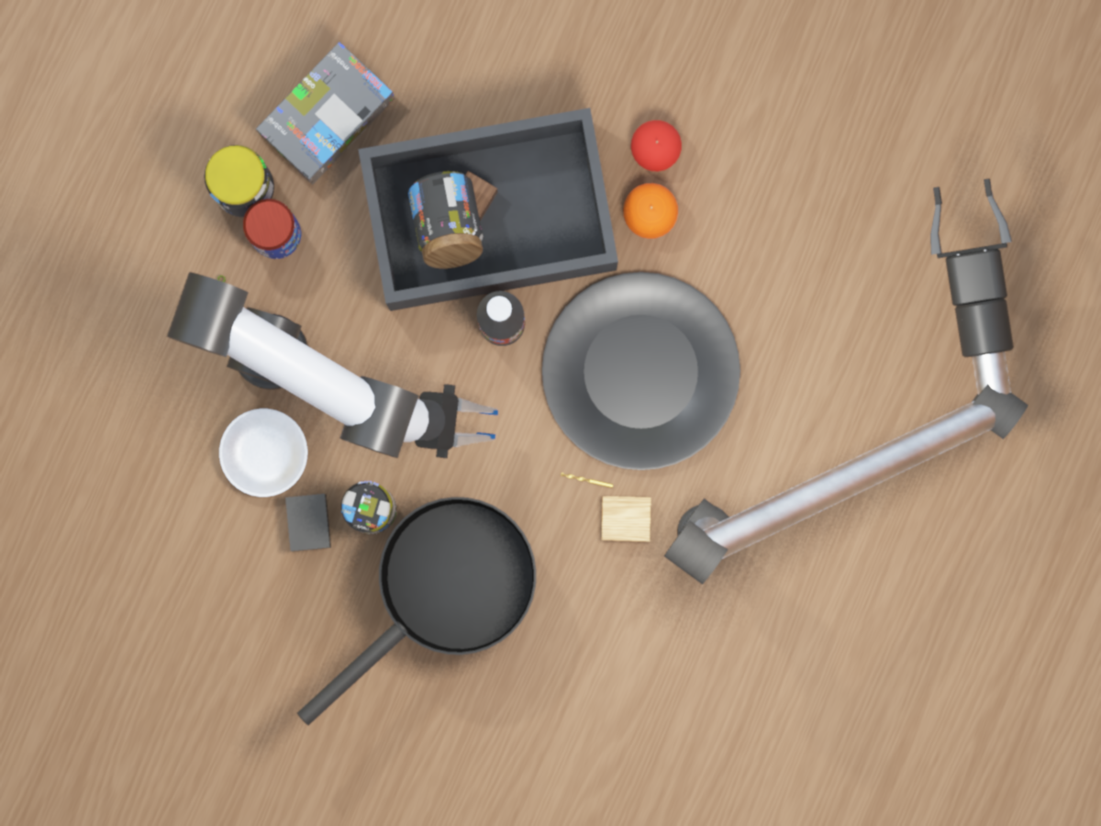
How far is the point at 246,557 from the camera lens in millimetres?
4502

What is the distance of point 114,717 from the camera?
14.737 ft

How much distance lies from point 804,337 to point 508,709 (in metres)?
0.62

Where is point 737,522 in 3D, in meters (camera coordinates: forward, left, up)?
(4.221, -0.227, -0.134)

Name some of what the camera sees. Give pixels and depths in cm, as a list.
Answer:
- block [626, 519]: 447.2 cm
- bottle [501, 318]: 428.6 cm

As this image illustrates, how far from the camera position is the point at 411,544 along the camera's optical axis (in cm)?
449.9

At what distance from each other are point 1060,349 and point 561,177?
688mm

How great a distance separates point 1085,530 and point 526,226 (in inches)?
32.61

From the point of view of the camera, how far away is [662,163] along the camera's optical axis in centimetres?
447.8

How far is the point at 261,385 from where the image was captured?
4480mm

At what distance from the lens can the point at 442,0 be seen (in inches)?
178.74

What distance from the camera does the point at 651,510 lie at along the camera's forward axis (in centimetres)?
450.4

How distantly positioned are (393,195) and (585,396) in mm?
363

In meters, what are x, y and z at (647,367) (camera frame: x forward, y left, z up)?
(4.510, -0.126, 0.059)

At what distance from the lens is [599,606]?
4.50 m
